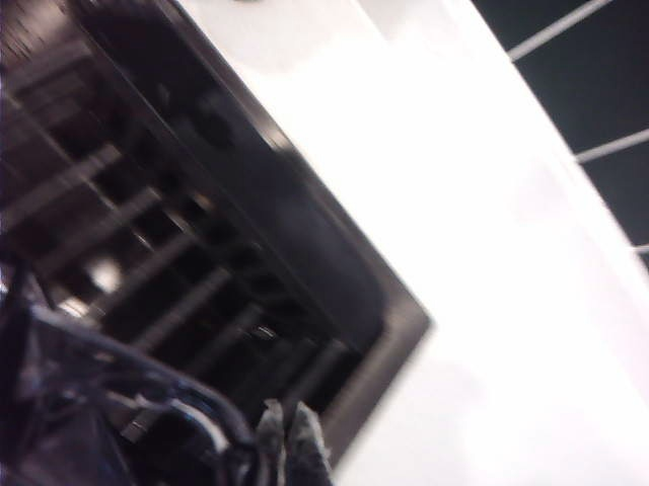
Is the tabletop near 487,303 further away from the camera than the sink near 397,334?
Yep.
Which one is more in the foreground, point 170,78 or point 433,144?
Point 170,78.
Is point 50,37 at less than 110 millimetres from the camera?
Nope.
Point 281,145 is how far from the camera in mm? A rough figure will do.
241 millimetres.
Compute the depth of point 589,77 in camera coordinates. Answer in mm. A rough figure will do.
254 millimetres.
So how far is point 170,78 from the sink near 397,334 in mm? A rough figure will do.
175 millimetres.
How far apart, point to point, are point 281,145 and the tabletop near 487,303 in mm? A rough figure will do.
175 millimetres.
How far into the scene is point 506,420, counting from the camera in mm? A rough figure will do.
302 millimetres.
